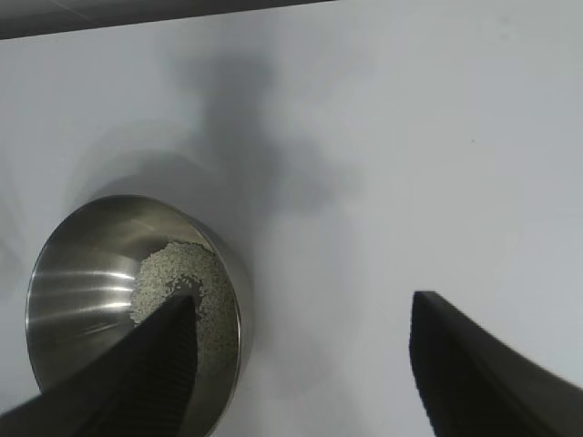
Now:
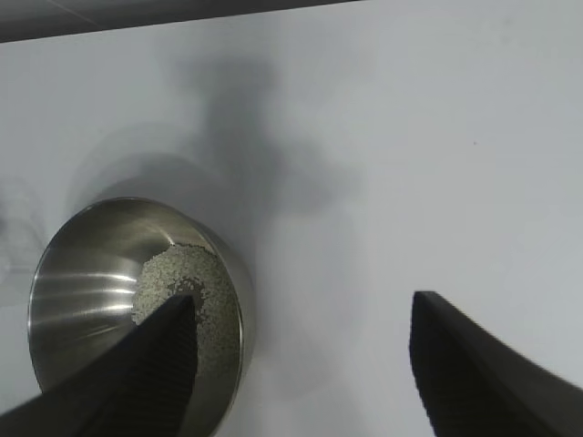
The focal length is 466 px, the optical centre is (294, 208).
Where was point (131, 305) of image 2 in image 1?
[129, 303]
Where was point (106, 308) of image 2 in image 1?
[104, 305]
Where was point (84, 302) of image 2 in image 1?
[82, 300]
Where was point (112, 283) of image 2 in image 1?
[110, 281]
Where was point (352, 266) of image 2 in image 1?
[349, 264]
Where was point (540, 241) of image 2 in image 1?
[537, 240]
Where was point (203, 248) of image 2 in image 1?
[201, 245]
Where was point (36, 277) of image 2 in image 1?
[34, 274]
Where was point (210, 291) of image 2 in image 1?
[209, 289]
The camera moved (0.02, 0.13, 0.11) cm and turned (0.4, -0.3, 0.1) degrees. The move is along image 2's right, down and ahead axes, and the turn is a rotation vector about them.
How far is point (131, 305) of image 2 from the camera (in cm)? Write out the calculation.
Same point in image 1: (129, 303)
Lens distortion: small
With the camera's turn undone = (129, 303) rotated by (-0.4, 0.3, -0.1) degrees = (132, 307)
Disparity in y = 307 - 305 = 2 px, too small to triangulate
Estimated depth: about 47.3 cm
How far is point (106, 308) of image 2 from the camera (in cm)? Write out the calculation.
Same point in image 1: (104, 305)
Lens distortion: small
With the camera's turn undone = (104, 305) rotated by (-0.4, 0.3, -0.1) degrees = (107, 309)
Disparity in x = 107 - 106 = 1 px, too small to triangulate
Estimated depth: about 45.8 cm
